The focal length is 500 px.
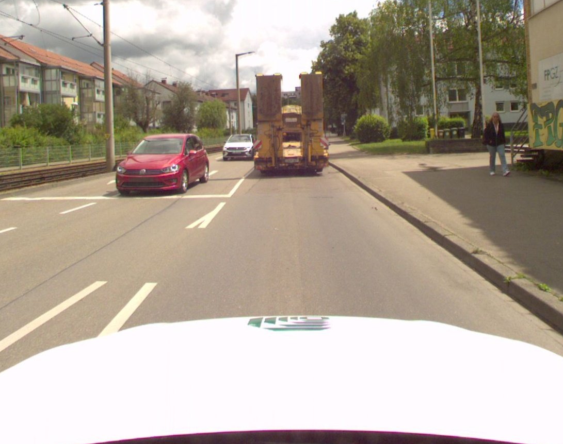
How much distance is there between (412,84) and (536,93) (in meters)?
12.5

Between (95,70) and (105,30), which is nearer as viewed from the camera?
(105,30)

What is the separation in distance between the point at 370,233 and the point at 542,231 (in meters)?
2.37

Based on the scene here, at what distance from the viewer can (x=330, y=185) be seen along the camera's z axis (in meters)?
14.5

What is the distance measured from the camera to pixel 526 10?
52.7ft

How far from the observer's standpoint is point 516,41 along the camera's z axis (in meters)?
25.6

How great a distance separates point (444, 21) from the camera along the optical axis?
1168 inches

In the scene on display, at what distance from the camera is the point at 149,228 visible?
862cm

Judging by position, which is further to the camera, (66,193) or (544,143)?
(66,193)

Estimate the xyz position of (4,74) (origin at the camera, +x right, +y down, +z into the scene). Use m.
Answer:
(-23.96, -12.53, 41.66)

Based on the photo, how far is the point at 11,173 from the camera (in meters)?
25.3

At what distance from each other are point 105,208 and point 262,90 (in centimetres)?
698

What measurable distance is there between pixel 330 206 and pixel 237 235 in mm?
3415

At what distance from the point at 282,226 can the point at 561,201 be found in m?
4.98

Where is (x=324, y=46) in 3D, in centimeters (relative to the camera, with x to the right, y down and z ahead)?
(562, -2273, 6250)

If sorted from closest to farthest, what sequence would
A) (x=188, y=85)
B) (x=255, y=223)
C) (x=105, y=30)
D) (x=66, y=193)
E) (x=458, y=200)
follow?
(x=255, y=223) → (x=458, y=200) → (x=66, y=193) → (x=105, y=30) → (x=188, y=85)

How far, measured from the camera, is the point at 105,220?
9.61 metres

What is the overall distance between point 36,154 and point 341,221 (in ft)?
90.5

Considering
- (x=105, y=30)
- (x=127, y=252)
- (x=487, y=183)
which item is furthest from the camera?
(x=105, y=30)

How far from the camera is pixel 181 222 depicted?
9.21 metres

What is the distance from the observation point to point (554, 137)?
38.0 feet

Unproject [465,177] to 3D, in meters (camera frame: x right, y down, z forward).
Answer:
(5.01, -1.25, 13.69)
